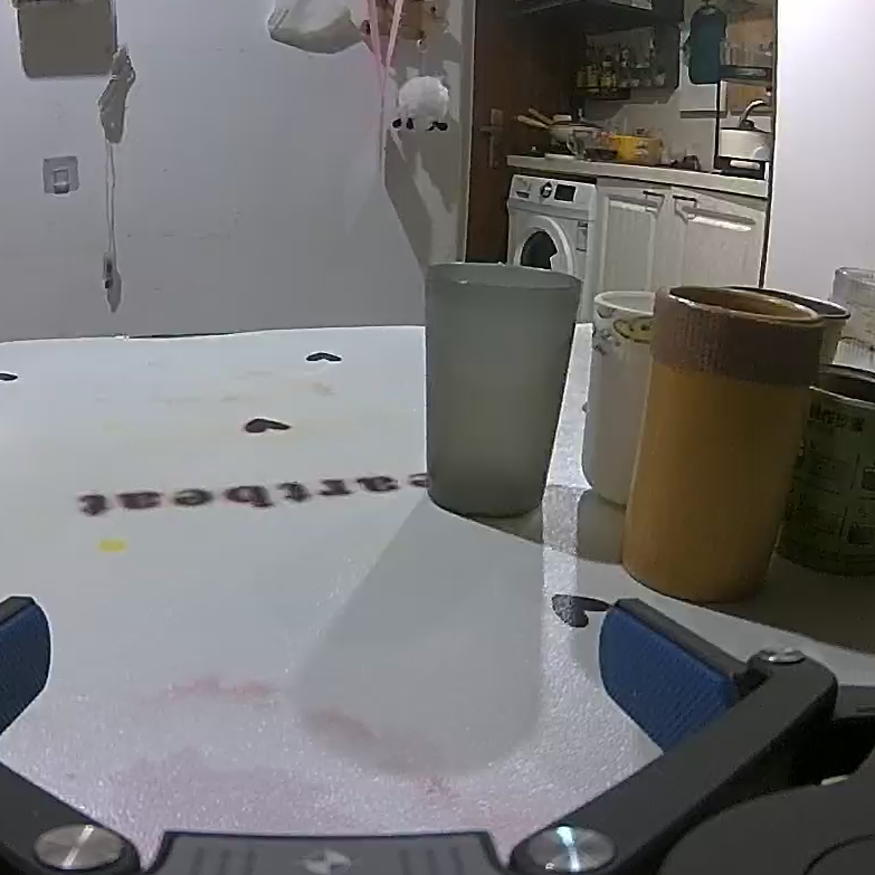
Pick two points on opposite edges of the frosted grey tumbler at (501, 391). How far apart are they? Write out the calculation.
Physical span: about 6.4 cm
Opposite edges: (426, 384), (561, 397)
Span in the image = sqrt((561 - 426)^2 + (397 - 384)^2) = 136 px
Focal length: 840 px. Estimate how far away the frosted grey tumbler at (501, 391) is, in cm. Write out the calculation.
Distance from the camera = focal length * physical span / span in the image = 840 * 6.4 / 136 = 39.5 cm
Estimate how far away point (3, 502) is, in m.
0.393
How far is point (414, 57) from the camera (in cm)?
126.9
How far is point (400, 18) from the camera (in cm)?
123.9
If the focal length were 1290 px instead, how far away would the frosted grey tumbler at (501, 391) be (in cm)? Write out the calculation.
Distance from the camera = focal length * physical span / span in the image = 1290 * 6.4 / 136 = 60.7 cm
